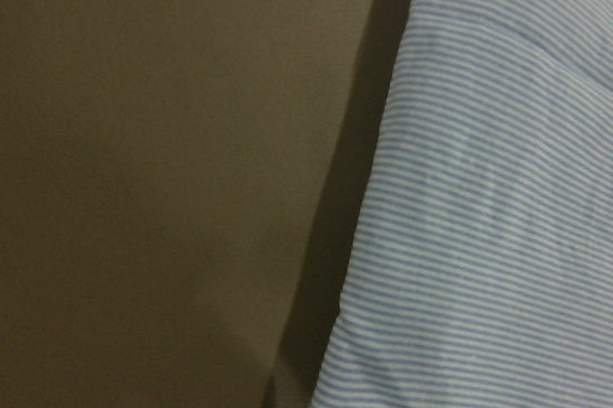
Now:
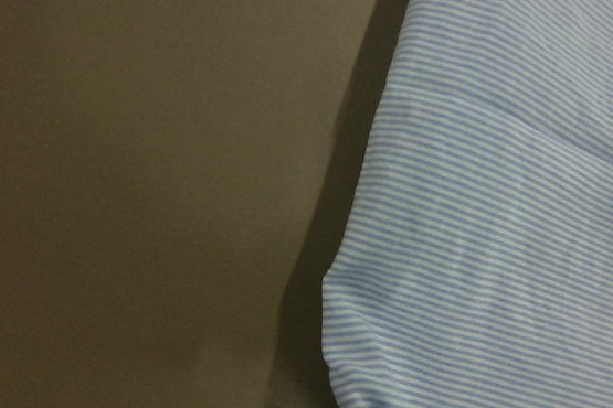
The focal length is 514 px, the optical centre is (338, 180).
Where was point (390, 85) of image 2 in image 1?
[414, 14]
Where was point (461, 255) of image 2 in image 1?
[491, 190]
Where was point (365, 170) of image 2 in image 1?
[389, 104]
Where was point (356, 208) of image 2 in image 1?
[382, 143]
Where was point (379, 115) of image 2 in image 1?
[403, 46]
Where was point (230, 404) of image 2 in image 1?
[251, 350]
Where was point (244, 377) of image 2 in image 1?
[265, 322]
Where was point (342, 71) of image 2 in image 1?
[359, 2]
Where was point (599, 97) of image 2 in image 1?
out of view
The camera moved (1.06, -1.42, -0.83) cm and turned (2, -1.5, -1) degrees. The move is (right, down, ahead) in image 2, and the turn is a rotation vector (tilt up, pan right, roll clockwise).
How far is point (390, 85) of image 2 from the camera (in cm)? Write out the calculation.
Match in image 1: (414, 14)
Lens distortion: small
Corrected for the turn = (414, 14) rotated by (-2, 1.5, 1) degrees = (430, 34)
Parallax in y = 34 - 85 = -51 px
Pixels from centre = 34 - 180 = -146 px
Depth = (focal length × move down - pixels from centre × move ahead) / parallax = (514 × (-1.42) - (-146) × (-0.83)) / (-51) = (-729.88 - 121.18) / (-51) = -851.06 / (-51) = 16.7 cm
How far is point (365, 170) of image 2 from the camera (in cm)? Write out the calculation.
Match in image 1: (389, 104)
Lens distortion: small
Corrected for the turn = (389, 104) rotated by (-2, 1.5, 1) degrees = (404, 123)
Parallax in y = 123 - 170 = -47 px
Pixels from centre = 123 - 180 = -57 px
Depth = (focal length × move down - pixels from centre × move ahead) / parallax = (514 × (-1.42) - (-57) × (-0.83)) / (-47) = (-729.88 - 47.31) / (-47) = -777.19 / (-47) = 16.5 cm
